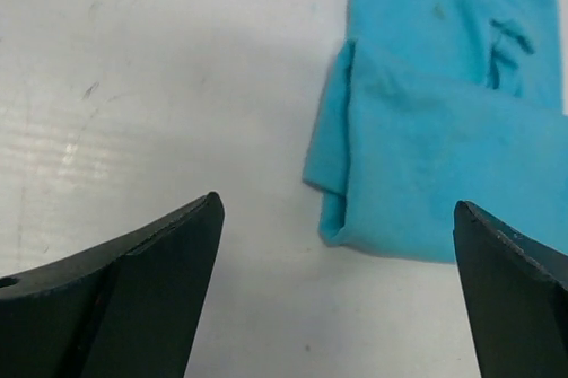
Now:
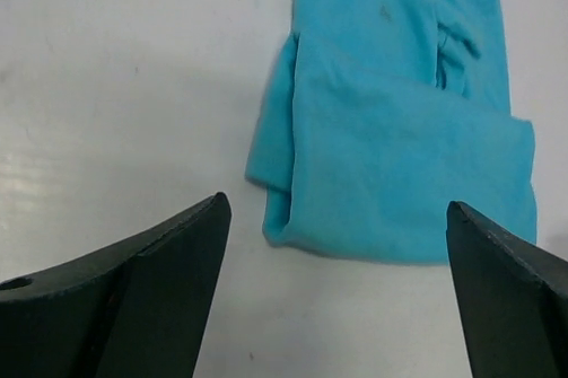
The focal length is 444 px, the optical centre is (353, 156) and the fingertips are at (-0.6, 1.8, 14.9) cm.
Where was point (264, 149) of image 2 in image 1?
[321, 154]
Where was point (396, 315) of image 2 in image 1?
[444, 312]
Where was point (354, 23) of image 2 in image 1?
[407, 24]
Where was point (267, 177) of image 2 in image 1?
[322, 181]
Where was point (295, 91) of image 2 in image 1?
[350, 98]
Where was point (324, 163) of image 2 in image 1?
[378, 167]
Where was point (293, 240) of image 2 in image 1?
[348, 242]
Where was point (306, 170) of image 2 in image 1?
[360, 175]
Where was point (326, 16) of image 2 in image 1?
[381, 19]
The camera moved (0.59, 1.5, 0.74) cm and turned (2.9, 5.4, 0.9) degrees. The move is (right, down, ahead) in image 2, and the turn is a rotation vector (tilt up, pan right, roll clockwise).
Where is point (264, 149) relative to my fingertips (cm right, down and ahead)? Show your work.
Same point in image 1: (321, 154)
Lens distortion: small
Without the rotation = (321, 154) rotated by (-2.9, -5.4, -0.9) degrees = (279, 177)
Disparity in y = 177 − 149 = 28 px
Pixels from centre = 177 − 156 = 21 px
Depth = (focal length × move down − pixels from centre × move ahead) ÷ disparity = (444 × 1.5 − 21 × 0.74) ÷ 28 = (666 − 15.54) ÷ 28 = 650.46 ÷ 28 = 23.2 cm
Right of the camera = (x − centre x) × depth ÷ focal length = (264 − 353) × 23.2 ÷ 444 = -4.7 cm
Down from the camera = (y − centre y) × depth ÷ focal length = (149 − 156) × 23.2 ÷ 444 = -0.4 cm
From the fingertips = (right, down, depth) − fingertips = (-4.7, -0.4, 23.2) − (-0.6, 1.8, 14.9) = (-4.1, -2.2, 8.3) cm
Between the fingers? no
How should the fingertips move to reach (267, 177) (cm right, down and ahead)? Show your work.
Same point in image 1: (322, 181)
Lens distortion: small
Without the rotation = (322, 181) rotated by (-2.9, -5.4, -0.9) degrees = (280, 205)
Disparity in y = 205 − 177 = 28 px
Pixels from centre = 205 − 156 = 49 px
Depth = (focal length × move down − pixels from centre × move ahead) ÷ disparity = (444 × 1.5 − 49 × 0.74) ÷ 28 = (666 − 36.26) ÷ 28 = 629.74 ÷ 28 = 22.5 cm
Right of the camera = (x − centre x) × depth ÷ focal length = (267 − 353) × 22.5 ÷ 444 = -4.4 cm
Down from the camera = (y − centre y) × depth ÷ focal length = (177 − 156) × 22.5 ÷ 444 = 1.1 cm
From the fingertips = (right, down, depth) − fingertips = (-4.4, 1.1, 22.5) − (-0.6, 1.8, 14.9) = (-3.8, -0.7, 7.6) cm
Between the fingers? no
